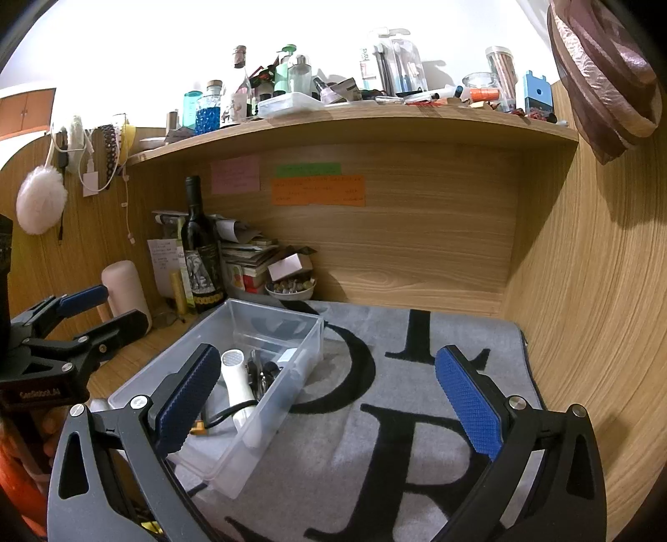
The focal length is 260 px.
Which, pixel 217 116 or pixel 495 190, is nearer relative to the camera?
pixel 217 116

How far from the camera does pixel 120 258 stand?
1.375ft

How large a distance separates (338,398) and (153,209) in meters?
0.559

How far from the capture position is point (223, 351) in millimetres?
383

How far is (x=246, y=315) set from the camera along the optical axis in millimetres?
395

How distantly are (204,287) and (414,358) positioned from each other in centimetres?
39.2

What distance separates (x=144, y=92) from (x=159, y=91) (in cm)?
10.5

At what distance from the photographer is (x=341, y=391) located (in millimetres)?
317

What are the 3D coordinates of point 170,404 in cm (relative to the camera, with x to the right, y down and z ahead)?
(-5.1, 4.2, 6.6)

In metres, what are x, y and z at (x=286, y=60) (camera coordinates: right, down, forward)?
(-0.076, -0.412, 0.356)

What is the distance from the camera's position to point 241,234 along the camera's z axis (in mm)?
559

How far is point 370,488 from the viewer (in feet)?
0.603

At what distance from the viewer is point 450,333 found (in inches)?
16.09

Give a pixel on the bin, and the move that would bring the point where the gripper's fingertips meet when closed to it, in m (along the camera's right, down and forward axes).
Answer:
[292,359], offset (-0.040, 0.057, 0.153)

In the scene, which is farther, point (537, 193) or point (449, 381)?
point (537, 193)

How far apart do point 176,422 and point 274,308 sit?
310 mm

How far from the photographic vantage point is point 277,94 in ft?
1.138

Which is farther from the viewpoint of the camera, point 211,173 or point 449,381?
point 211,173
